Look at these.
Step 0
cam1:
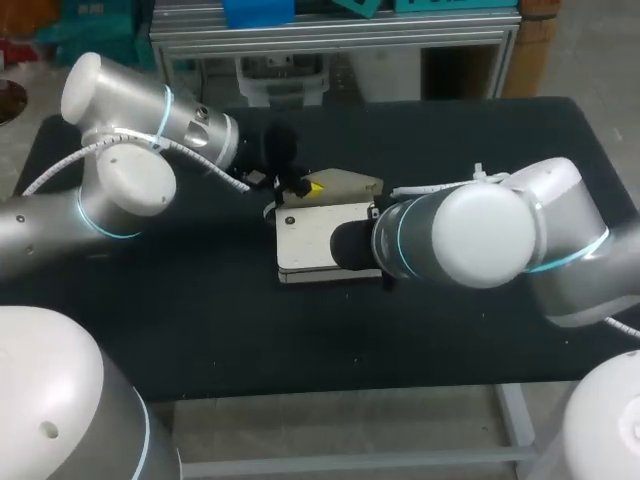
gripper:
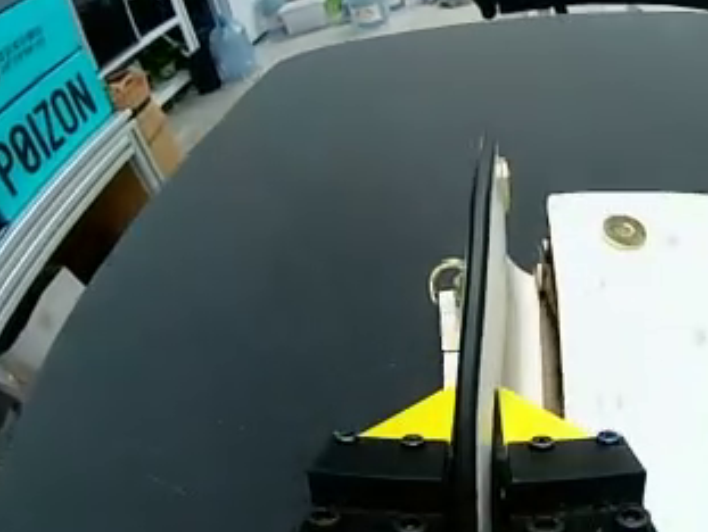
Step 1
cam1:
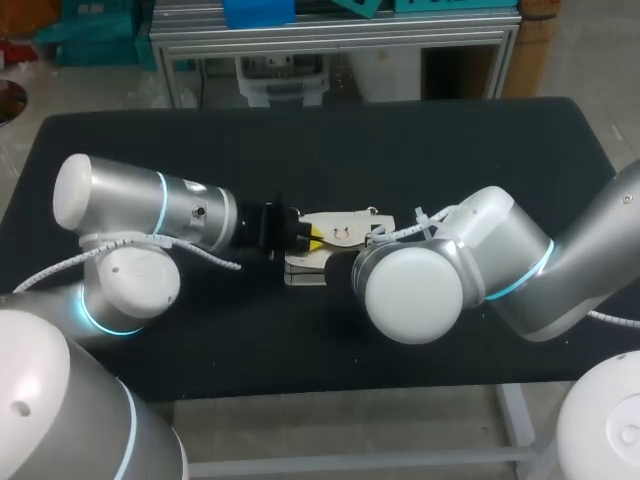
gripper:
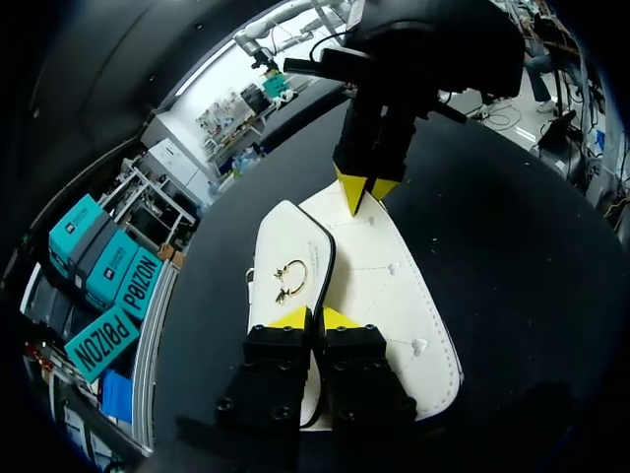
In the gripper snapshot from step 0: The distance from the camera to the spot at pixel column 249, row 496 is 8.8in.
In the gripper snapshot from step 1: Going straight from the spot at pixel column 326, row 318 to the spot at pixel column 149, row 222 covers 155.8in.
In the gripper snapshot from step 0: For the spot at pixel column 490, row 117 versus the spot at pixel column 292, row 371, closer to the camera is the spot at pixel column 292, row 371.
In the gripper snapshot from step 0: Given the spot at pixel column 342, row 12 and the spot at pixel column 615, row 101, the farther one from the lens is the spot at pixel column 342, row 12.
